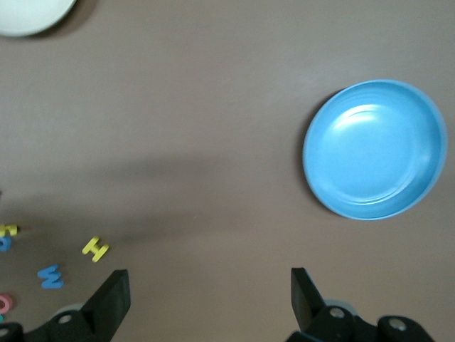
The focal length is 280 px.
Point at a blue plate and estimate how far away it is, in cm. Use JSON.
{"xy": [375, 147], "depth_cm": 40.2}
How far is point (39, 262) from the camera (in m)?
0.443
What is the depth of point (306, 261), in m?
0.439
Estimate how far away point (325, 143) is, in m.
0.400
